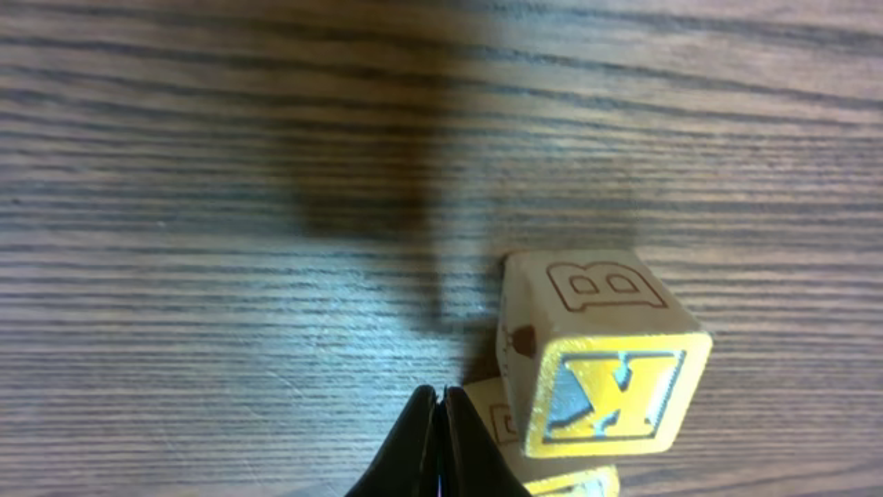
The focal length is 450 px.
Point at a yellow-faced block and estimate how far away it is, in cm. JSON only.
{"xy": [604, 347], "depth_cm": 7.7}
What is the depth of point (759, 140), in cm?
9.1
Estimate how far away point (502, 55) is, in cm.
8.0
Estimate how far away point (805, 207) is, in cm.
9.9
